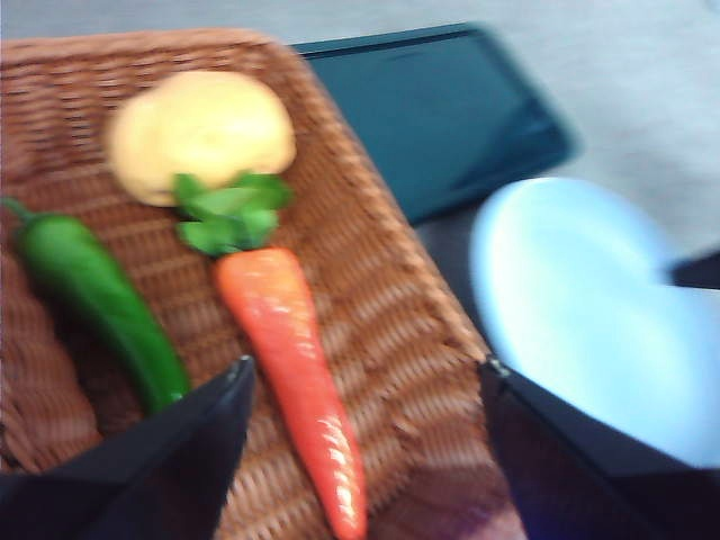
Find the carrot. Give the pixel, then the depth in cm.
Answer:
[290,365], 23.6 cm

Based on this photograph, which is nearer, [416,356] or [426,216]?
[416,356]

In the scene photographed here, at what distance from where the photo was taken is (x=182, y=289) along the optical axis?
26.3cm

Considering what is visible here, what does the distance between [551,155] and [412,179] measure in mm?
147

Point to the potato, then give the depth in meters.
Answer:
(204, 128), 0.241 meters

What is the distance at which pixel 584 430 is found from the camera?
9.2cm

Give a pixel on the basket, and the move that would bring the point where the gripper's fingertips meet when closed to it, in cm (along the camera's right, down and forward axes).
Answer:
(383, 305), offset (0.8, -0.8, 14.0)

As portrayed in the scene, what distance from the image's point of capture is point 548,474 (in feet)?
0.32

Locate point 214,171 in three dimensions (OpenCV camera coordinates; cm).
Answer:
(-7.3, -4.7, 24.4)

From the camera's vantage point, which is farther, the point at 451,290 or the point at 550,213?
the point at 550,213

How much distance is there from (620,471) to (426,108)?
36.6cm

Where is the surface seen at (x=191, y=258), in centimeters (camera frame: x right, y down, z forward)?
(-9.4, -0.7, 27.2)

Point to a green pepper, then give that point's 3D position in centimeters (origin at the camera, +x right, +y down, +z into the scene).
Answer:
(102, 297), at (-11.4, 1.2, 22.0)

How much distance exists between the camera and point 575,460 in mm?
86

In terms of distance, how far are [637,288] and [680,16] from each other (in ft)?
1.61

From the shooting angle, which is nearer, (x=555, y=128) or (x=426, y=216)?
(x=426, y=216)

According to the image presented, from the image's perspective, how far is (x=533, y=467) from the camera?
10.2cm

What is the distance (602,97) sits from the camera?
513 mm

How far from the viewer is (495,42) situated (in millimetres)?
484

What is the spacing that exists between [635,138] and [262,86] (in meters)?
0.39

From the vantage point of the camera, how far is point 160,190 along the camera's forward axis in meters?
0.25
